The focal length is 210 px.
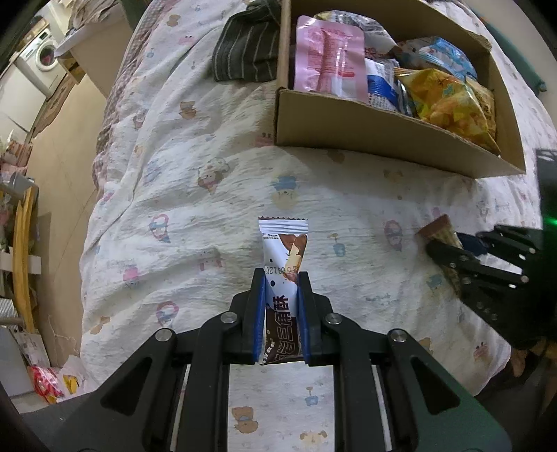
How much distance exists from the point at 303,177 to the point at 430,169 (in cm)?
14.7

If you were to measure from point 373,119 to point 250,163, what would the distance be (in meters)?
0.097

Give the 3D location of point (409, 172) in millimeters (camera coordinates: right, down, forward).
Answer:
(130, -50, 182)

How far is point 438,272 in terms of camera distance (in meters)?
0.159

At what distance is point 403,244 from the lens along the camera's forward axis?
165 mm

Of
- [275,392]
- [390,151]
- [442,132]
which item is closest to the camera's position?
[442,132]

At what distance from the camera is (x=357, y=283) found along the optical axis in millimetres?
154

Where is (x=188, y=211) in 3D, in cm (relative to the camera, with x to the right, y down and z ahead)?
(-7.5, -1.0, 16.4)

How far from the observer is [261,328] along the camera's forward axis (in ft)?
0.263

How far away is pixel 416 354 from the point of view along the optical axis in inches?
2.03

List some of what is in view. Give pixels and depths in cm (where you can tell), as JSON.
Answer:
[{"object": "washing machine", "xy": [38, 59]}, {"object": "wafer packet", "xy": [440, 226], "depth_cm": 15.1}, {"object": "dark striped cloth", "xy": [247, 52], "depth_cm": 17.8}, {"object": "wooden chair", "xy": [23, 243]}, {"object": "cardboard box", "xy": [366, 129], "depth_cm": 12.9}]

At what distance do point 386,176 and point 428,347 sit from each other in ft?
0.556

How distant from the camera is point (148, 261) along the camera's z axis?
0.152 meters

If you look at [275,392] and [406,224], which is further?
[406,224]

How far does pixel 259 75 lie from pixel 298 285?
0.217m

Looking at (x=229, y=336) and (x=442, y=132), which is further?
(x=442, y=132)

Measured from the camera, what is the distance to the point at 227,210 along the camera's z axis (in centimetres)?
16.0

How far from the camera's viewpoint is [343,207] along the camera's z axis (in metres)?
0.168
